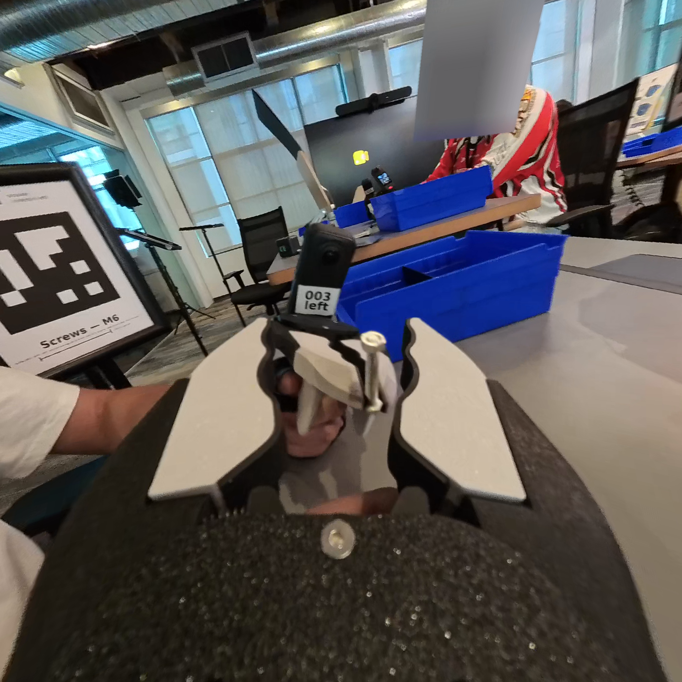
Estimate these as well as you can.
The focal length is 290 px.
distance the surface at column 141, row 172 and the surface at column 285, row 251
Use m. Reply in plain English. That's roughly 4.38m.
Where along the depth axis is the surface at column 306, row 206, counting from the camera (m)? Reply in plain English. About 4.74m.
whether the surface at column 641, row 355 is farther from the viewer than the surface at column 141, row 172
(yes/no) no
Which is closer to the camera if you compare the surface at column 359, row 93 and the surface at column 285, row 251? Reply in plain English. The surface at column 285, row 251.
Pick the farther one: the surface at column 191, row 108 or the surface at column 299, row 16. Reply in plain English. The surface at column 191, row 108, it's more distant.
